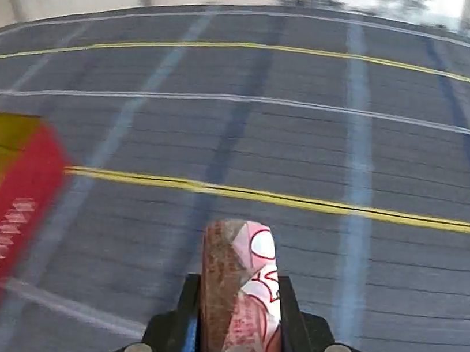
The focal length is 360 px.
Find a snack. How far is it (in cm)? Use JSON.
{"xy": [241, 306], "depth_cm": 9.4}
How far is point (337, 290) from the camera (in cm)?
19.1
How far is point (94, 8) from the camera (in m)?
0.98
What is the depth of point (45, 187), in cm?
24.3
